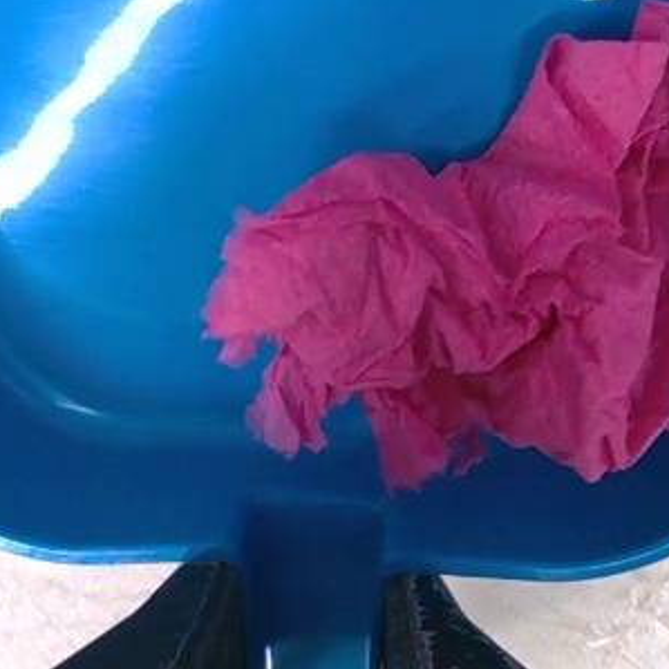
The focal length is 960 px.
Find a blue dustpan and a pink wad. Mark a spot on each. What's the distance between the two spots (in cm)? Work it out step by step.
Blue dustpan: at (66, 41), depth ≈ 11.8 cm
Pink wad: at (482, 294), depth ≈ 11.0 cm
Gap in the image plane ≈ 6.0 cm
Depth gap = 11.8 − 11.0 = 0.8 cm
Total distance = √(gap in the image plane² + depth gap²) = √(6.0² + 0.8²) = 6.1 cm
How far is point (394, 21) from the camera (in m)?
0.114
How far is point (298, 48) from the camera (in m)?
0.117
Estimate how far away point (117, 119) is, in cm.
12.4
